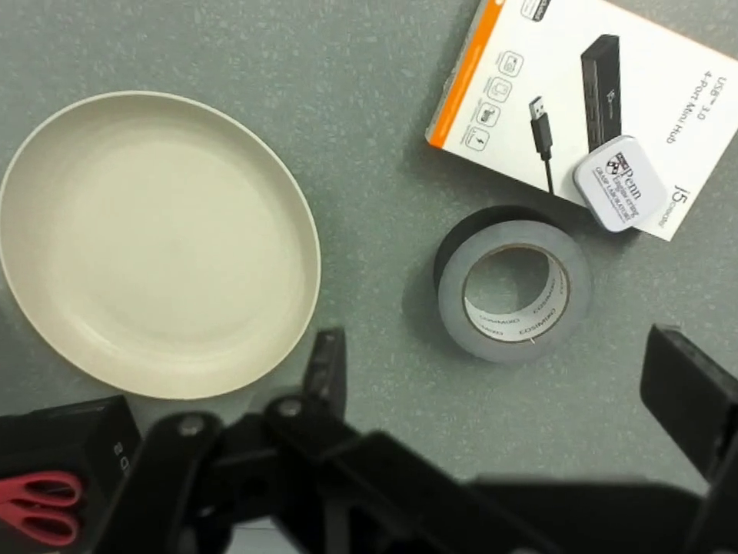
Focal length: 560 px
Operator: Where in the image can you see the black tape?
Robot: (x=451, y=302)
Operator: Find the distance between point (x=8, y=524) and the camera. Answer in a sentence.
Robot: The distance from the camera to point (x=8, y=524) is 18.5in.
